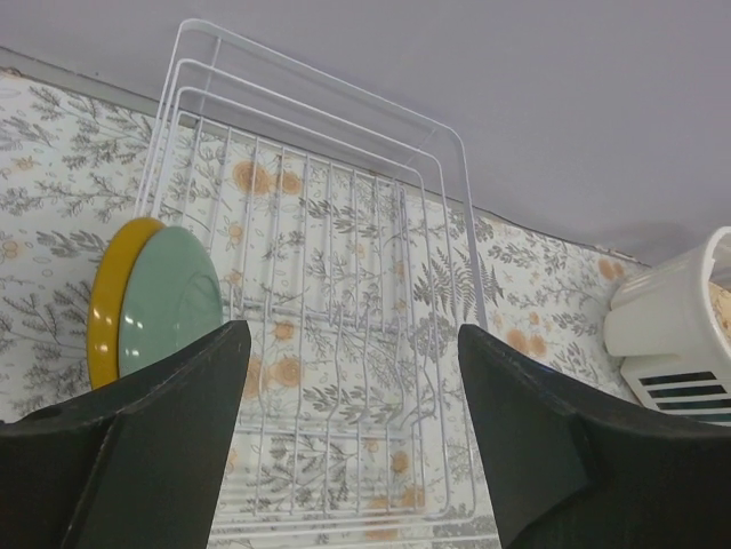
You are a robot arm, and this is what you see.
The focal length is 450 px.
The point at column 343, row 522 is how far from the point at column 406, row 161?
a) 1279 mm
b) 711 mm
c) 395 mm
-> c)
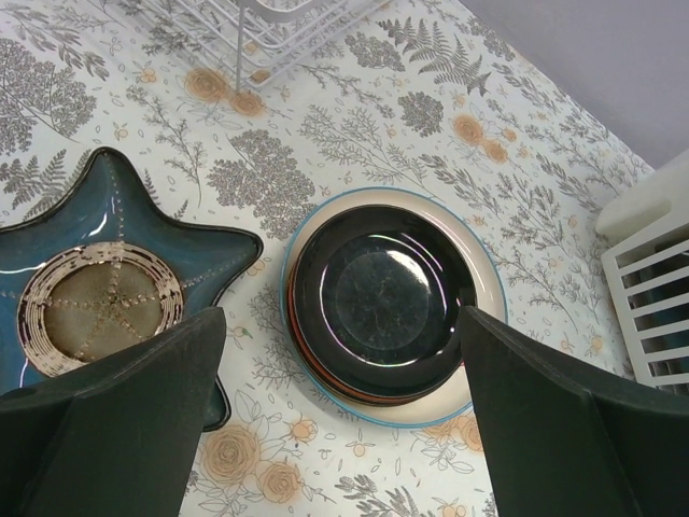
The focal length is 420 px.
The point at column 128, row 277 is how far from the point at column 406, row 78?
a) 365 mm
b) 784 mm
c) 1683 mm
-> a)
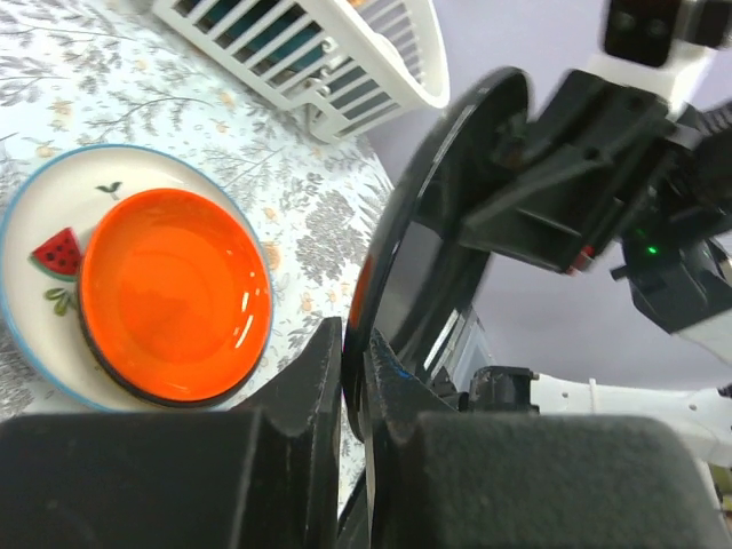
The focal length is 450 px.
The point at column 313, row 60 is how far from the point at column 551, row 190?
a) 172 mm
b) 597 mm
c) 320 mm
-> c)
